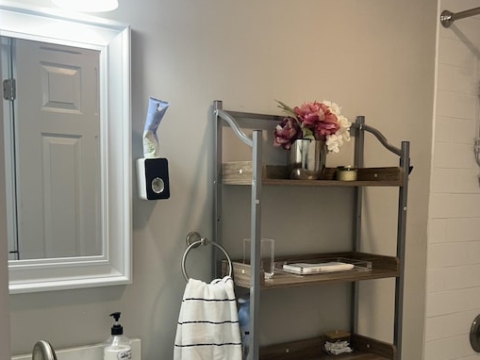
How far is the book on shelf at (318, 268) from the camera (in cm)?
197.9
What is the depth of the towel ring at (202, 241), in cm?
191.5
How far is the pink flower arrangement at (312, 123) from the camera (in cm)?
193.2
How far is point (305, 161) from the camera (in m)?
1.935
